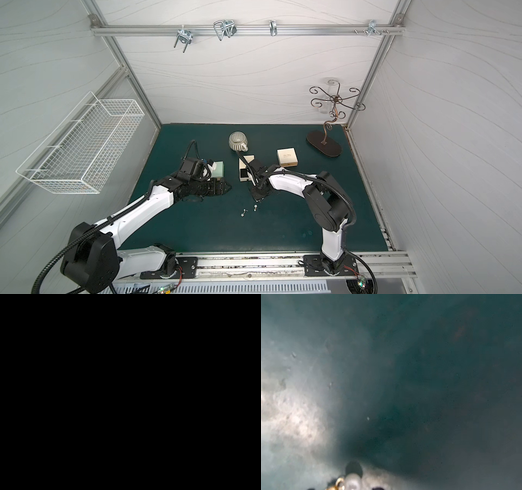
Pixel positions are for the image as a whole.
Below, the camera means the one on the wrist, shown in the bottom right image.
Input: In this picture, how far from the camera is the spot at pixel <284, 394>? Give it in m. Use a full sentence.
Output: The spot at pixel <284, 394> has a depth from the camera of 0.108 meters.
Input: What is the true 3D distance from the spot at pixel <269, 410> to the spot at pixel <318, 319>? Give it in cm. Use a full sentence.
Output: The vector from the spot at pixel <269, 410> to the spot at pixel <318, 319> has a length of 4.5 centimeters.
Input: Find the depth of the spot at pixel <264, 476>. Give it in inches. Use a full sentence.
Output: Seen from the camera, the spot at pixel <264, 476> lies at a depth of 4.6 inches.
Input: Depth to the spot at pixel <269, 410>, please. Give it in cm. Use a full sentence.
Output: The range from the camera to the spot at pixel <269, 410> is 10.9 centimeters.
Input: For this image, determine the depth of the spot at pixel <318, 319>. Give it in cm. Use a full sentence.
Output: The distance between the lens and the spot at pixel <318, 319> is 10.1 centimeters.
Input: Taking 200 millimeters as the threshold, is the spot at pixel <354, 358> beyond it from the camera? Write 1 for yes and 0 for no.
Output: 0
